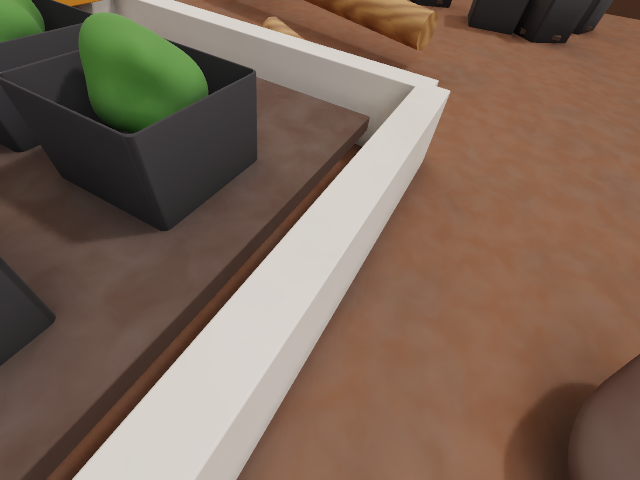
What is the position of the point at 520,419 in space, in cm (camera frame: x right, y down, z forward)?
(19.4, 17.4, 31.5)

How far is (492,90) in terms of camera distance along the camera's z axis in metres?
0.845

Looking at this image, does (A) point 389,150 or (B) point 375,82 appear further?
(B) point 375,82

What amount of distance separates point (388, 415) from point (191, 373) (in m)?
0.201

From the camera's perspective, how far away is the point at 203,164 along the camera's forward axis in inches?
12.58

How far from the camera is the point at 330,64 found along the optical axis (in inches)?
21.08

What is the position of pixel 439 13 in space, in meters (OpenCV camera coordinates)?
(0.483, -0.916, 1.316)

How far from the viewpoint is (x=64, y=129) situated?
274 mm

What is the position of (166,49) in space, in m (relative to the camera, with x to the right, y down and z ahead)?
(-0.136, -0.168, 0.288)

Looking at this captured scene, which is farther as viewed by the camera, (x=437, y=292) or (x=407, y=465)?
(x=437, y=292)

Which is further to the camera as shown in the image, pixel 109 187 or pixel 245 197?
pixel 245 197

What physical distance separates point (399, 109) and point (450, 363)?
322 millimetres

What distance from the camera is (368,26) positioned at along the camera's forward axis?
883mm

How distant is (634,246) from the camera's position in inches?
19.59

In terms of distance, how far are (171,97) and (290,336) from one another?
238 millimetres

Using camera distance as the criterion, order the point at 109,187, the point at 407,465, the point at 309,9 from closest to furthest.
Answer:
the point at 407,465, the point at 109,187, the point at 309,9

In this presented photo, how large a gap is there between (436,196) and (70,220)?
0.485 metres

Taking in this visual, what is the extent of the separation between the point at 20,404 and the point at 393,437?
282mm

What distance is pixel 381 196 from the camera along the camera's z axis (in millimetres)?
316

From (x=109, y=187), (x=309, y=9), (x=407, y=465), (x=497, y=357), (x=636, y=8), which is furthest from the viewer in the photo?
(x=636, y=8)

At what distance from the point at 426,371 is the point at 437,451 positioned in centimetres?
7.1

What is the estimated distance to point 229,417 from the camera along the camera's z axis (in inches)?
6.96

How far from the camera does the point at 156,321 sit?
25.5cm
